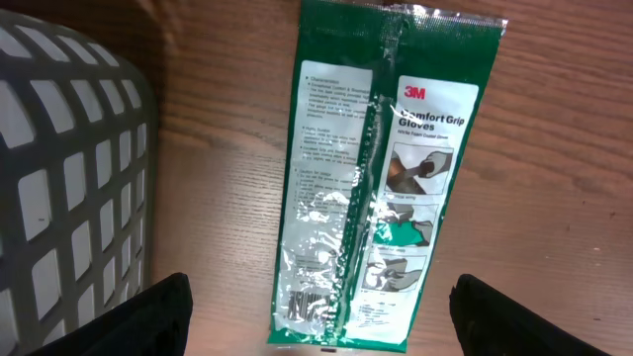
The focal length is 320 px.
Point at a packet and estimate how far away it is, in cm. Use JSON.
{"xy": [394, 60], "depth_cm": 22.5}
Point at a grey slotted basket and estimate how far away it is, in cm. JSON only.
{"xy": [80, 113], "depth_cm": 13.6}
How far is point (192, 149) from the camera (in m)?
0.254
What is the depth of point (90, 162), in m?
0.144
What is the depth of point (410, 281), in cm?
28.3
